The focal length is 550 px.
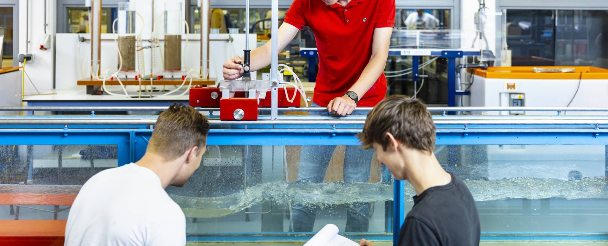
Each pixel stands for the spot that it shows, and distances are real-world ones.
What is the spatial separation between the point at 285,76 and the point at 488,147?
2423mm

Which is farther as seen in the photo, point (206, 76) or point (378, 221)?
point (206, 76)

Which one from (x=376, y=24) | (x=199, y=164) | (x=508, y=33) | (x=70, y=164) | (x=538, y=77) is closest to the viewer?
(x=199, y=164)

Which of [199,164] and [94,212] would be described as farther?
[199,164]

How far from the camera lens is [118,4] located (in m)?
3.42

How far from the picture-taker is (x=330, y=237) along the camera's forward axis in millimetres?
1350

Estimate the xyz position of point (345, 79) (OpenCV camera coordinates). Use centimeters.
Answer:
(15, -16, 198)

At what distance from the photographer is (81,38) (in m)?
3.93

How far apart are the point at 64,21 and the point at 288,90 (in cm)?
339

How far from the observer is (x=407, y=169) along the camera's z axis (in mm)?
1089

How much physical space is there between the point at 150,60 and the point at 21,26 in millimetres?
1361

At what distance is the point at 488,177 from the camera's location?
5.21ft

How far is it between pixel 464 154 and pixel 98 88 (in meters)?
2.84

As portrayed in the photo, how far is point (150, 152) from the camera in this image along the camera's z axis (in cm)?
117

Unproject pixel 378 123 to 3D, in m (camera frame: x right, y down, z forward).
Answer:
(0.15, 0.00, 1.09)

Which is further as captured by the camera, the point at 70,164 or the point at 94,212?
the point at 70,164

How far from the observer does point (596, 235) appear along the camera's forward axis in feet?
5.40

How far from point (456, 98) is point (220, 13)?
6.86 ft

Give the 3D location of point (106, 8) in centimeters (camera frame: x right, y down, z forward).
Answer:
(-164, -95, 454)

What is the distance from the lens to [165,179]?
1163 mm

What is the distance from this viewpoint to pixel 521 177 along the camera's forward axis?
160 cm

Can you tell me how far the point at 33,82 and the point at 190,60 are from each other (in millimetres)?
1251

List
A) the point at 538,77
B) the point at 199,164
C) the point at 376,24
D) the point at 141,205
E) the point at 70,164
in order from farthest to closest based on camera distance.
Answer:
the point at 538,77, the point at 376,24, the point at 70,164, the point at 199,164, the point at 141,205
